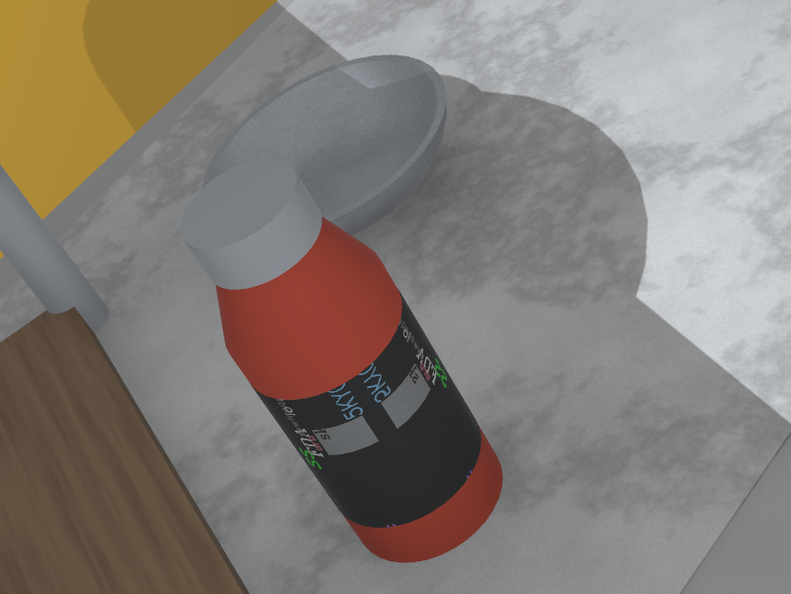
### Report the depth value at the bottle located at (342, 364).
Estimated at 381 mm.

### Where along the depth axis is the spot at pixel (618, 270), counting from the camera?
It's about 471 mm away.

### Range to the spot at pixel (193, 18)?
Looks like 1023 mm.

### Give the depth of the spot at pixel (324, 278) relative to the camera.
It's about 375 mm away.

### Can you measure the spot at pixel (314, 309) to the bottle located at (342, 364)?
Around 15 mm, point to point.

### What depth does the camera see the spot at pixel (314, 309) at?
It's roughly 375 mm from the lens.

### Can you tell how far the spot at pixel (646, 519) is from the camera?
That's 402 mm.

